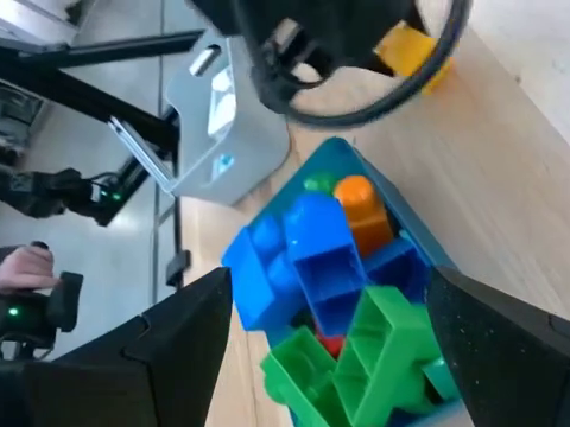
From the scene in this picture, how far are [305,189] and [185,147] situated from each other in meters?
0.25

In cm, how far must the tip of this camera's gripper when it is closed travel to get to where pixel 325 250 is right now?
7.7

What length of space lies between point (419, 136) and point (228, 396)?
0.30 metres

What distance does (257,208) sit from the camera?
43.4 centimetres

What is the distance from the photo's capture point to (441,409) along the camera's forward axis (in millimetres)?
187

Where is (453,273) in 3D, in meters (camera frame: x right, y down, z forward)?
(0.043, 0.015, 0.097)

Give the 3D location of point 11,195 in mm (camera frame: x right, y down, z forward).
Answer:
(-474, -32, 663)

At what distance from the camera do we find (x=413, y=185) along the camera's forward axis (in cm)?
29.3

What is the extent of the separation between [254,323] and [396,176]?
0.16 metres

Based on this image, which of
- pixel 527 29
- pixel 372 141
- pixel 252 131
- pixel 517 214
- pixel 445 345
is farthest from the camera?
pixel 252 131

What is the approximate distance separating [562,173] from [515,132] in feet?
0.14

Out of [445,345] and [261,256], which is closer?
[445,345]

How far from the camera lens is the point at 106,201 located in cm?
74.7

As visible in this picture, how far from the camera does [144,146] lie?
23.39 inches

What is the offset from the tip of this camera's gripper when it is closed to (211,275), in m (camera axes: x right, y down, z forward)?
(-0.030, -0.003, -0.012)

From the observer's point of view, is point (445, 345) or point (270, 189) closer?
point (445, 345)

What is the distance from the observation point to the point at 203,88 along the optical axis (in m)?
0.52

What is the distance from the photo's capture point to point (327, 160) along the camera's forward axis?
0.28 metres

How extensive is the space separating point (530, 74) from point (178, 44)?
0.42m

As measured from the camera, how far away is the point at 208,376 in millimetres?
84

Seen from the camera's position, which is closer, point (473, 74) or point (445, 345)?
point (445, 345)

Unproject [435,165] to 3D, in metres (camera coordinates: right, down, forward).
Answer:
(0.112, -0.036, 0.285)

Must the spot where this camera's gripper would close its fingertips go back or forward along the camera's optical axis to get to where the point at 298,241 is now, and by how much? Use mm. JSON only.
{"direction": "forward", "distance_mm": 86}

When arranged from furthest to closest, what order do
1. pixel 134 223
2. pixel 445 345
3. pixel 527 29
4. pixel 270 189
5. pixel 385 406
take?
pixel 134 223 → pixel 270 189 → pixel 527 29 → pixel 385 406 → pixel 445 345

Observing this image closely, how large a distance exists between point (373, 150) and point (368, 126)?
0.03 meters

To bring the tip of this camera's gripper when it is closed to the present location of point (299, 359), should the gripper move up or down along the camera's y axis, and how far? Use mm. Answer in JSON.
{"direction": "down", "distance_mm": 66}

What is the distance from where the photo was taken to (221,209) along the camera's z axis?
490 mm
